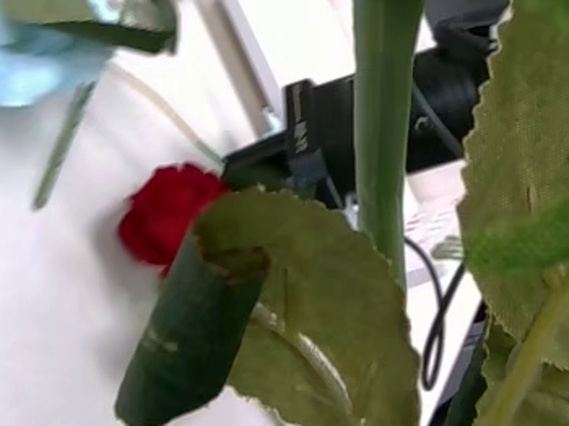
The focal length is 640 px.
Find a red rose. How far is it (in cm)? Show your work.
Position in the image: (156, 221)
Endpoints: (133, 254), (199, 167)
Size in the image = √((199 - 133)² + (254 - 167)²) = 109 px
Physical size ≈ 7.6 cm
Distance = focal length × physical size / size in the image = 640 × 7.6 / 109 = 44.6 cm
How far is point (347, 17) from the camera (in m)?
0.85
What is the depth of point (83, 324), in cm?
39.4
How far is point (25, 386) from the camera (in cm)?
35.1
